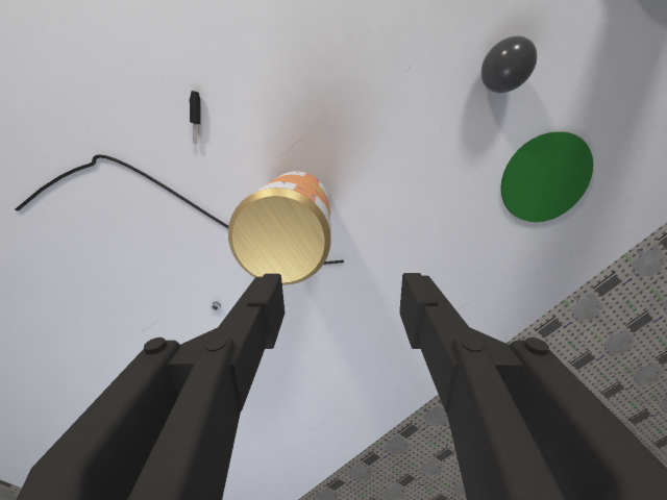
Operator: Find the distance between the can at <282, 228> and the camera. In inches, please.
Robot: 6.8 inches
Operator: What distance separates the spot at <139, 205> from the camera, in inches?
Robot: 11.3 inches
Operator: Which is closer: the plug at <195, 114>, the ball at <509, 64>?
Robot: the ball
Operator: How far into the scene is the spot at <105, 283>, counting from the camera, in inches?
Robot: 12.5 inches
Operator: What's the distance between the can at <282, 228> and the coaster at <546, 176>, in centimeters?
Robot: 27.6 centimeters
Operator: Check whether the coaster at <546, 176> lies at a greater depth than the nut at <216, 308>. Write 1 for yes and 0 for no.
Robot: 0
